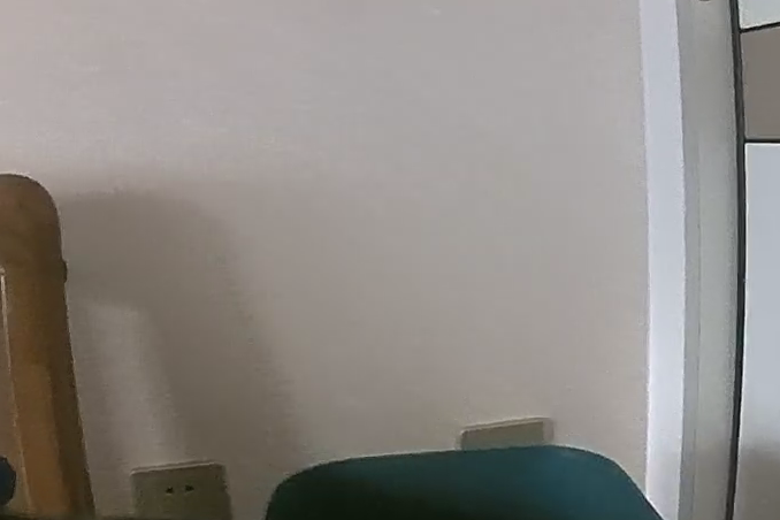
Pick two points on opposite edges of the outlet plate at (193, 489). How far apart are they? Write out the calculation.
Real span: about 7.8 cm
Opposite edges: (131, 493), (229, 493)
Apparent span = 229 - 131 = 98 px
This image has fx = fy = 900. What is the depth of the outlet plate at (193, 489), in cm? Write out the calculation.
Distance = focal length * real span / apparent span = 900 * 7.8 / 98 = 71.6 cm
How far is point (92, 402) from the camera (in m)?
0.66
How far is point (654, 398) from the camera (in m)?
0.77
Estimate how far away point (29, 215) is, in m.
0.55
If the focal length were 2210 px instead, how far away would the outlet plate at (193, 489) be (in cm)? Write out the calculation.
Distance = focal length * real span / apparent span = 2210 * 7.8 / 98 = 175.9 cm
